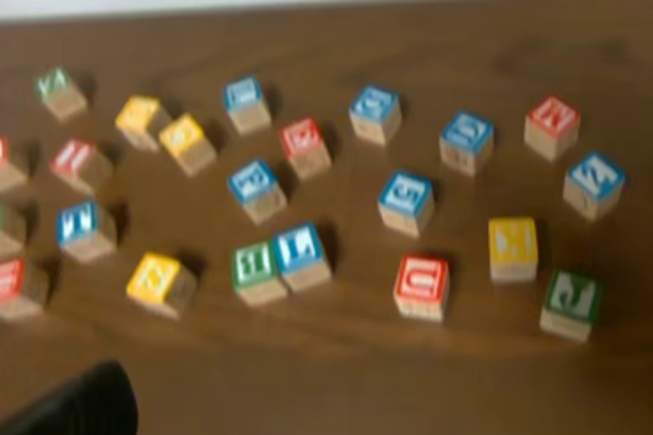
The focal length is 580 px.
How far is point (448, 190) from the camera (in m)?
0.438
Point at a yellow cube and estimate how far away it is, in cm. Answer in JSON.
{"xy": [514, 257], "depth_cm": 37.0}
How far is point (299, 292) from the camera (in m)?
0.409
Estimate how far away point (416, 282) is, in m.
0.369
